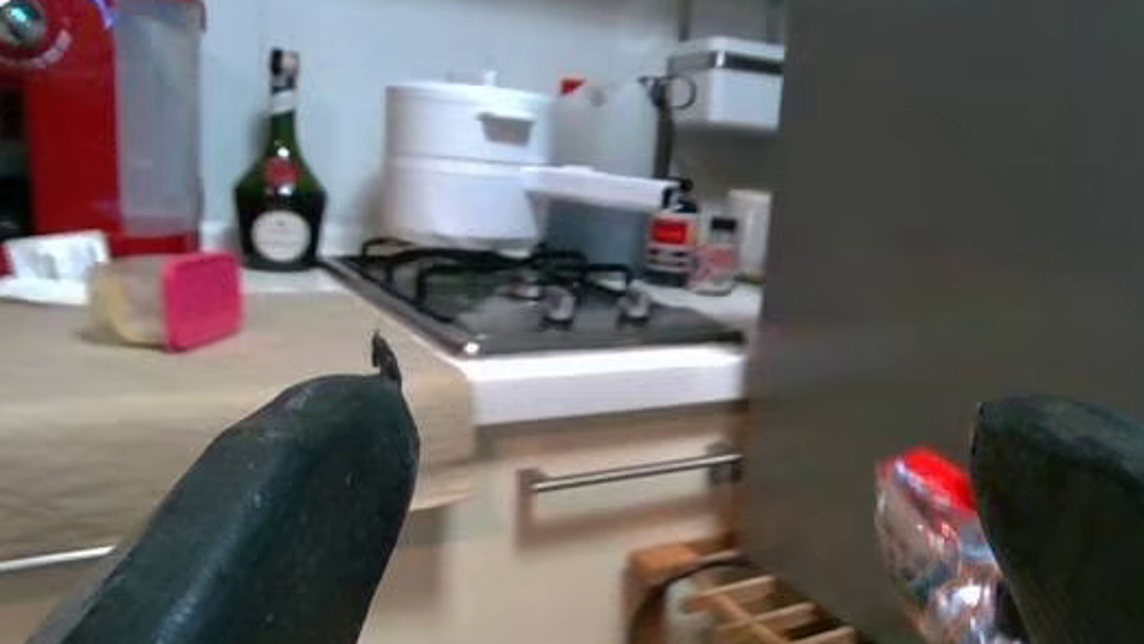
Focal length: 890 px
If you stretched a string from the dark bottle seen at 279,198 straight to the pink-lidded container seen at 156,300, how long would it be? Roughly is fine. Tell me briefly.
About 393 millimetres apart.
Looking at this photo, is the pink-lidded container seen at 156,300 or the dark bottle seen at 279,198 farther from where the picture was taken? Tell me briefly.
It's the dark bottle.
Let's figure out how wide the pink-lidded container seen at 156,300 is. Roughly is fine. Tell me briefly.
About 62 millimetres.
